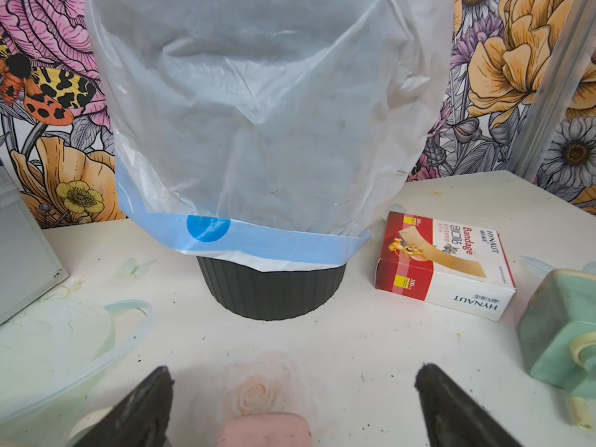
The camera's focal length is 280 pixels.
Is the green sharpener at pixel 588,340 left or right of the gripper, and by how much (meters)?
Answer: Right 0.214 m.
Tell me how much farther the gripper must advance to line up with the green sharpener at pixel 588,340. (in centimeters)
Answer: ~8.7 cm.
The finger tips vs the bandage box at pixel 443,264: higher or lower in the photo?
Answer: Lower.
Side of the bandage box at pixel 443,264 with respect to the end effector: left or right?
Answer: Right.
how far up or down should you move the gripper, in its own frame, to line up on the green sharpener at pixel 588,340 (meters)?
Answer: Down 0.079 m.
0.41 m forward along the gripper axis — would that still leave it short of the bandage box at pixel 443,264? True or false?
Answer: False.
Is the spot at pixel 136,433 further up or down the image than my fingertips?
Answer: Down.
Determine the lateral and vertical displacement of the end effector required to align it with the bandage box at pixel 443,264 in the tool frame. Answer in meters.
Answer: Right 0.159 m, down 0.089 m.
